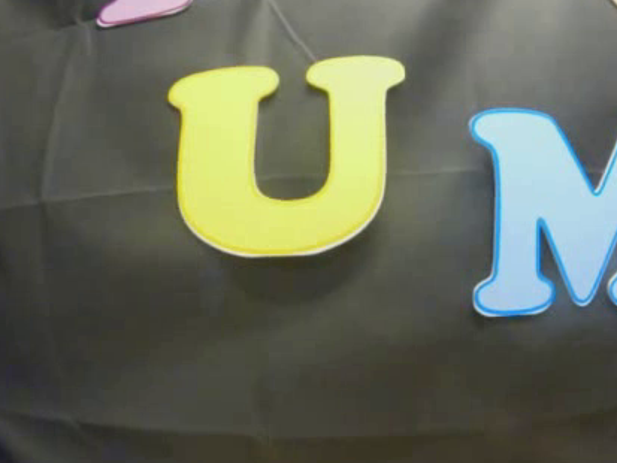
(1) What's the camera's distance to point (450, 365) (inches)? A rough figure will do. Number only.
Solution: 24
(2) Could you work out the distance between point (422, 193) and point (450, 365) (inches)? A rough figure will do. Number only.
Solution: 11
(3) How far away from the viewer does point (422, 193) sit (inches)? A rough figure will do. Number only.
Solution: 26
(4) How far away does point (145, 293) sit from the point where this was shot (inches)? A rough figure will do. Number only.
Solution: 27
